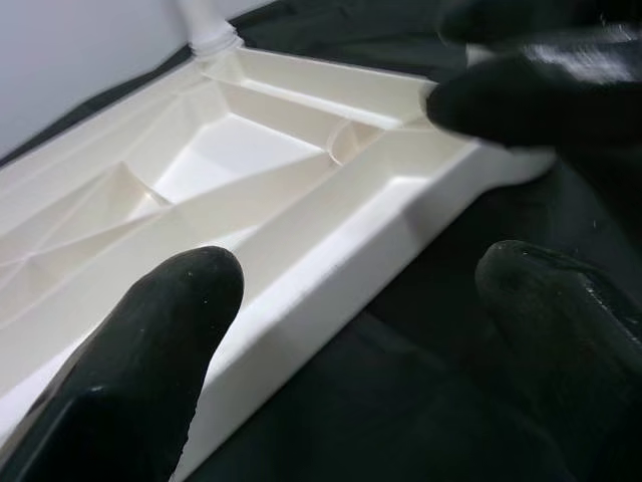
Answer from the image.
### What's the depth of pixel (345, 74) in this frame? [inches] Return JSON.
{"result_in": 10.8}

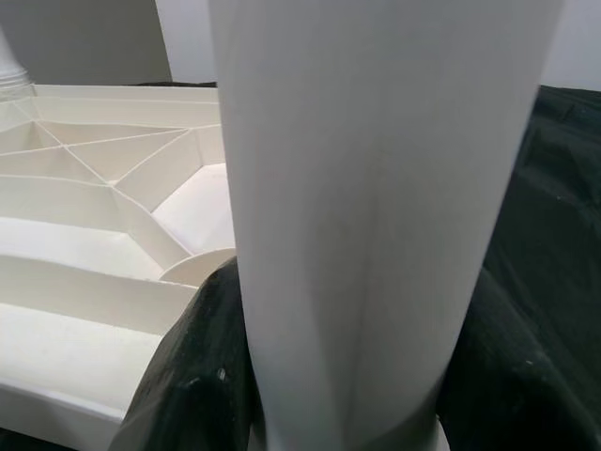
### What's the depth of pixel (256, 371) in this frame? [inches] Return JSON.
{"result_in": 2.5}

